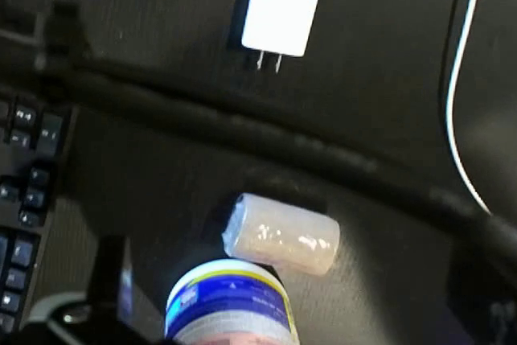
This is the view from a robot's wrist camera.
Actual length of the translucent roll, please. In millimetres, please.
Around 84 mm.
What's the actual width across the translucent roll (millimetres)?
Around 48 mm.
Range to the white charger (millimetres)?
Around 392 mm.
